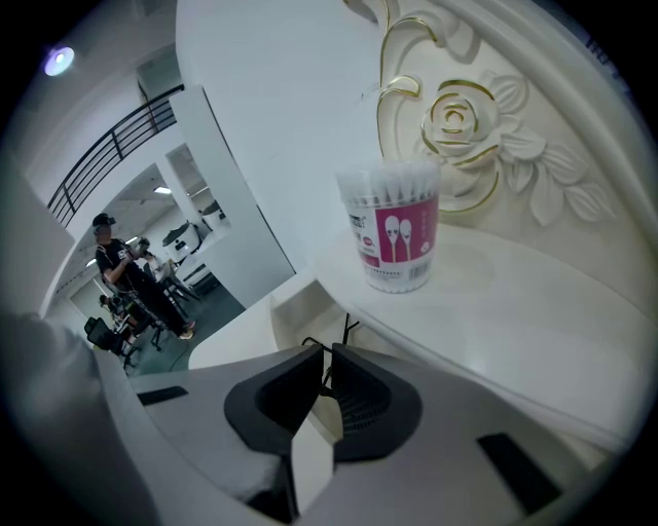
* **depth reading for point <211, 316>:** 161.0cm
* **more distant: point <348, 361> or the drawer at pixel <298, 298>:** the drawer at pixel <298, 298>
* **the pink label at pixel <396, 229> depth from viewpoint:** 6.8cm
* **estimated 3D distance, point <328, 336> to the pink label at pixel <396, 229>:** 14.8cm
